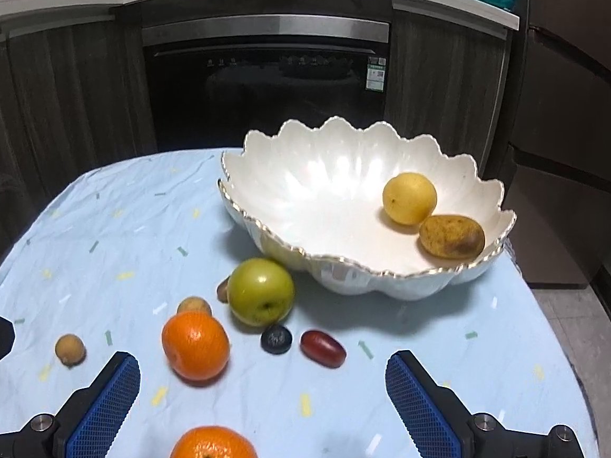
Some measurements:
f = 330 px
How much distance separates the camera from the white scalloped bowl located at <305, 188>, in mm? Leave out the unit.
371
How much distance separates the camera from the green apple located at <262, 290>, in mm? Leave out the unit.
215
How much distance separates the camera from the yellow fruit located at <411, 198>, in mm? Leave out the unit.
281
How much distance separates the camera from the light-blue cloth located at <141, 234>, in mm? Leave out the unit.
325
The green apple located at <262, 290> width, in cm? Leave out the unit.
4.6
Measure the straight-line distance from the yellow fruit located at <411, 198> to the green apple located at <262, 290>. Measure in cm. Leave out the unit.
17.5
